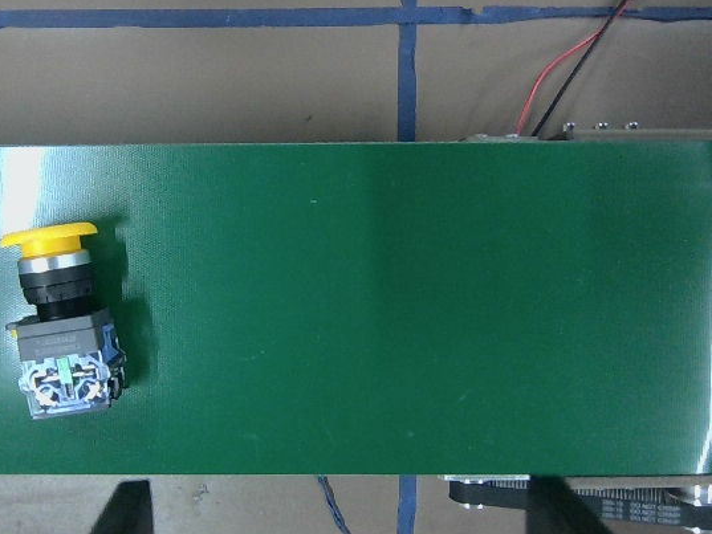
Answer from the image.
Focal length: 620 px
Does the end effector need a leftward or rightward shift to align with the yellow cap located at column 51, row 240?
Left for the yellow cap located at column 51, row 240.

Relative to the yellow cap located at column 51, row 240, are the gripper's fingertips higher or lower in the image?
In the image, the gripper's fingertips appear lower than the yellow cap located at column 51, row 240.

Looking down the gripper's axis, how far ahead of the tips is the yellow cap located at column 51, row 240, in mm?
The yellow cap located at column 51, row 240 is 106mm ahead.

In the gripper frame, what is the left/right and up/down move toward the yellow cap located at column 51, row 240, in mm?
The gripper should go 113mm left and 59mm up.

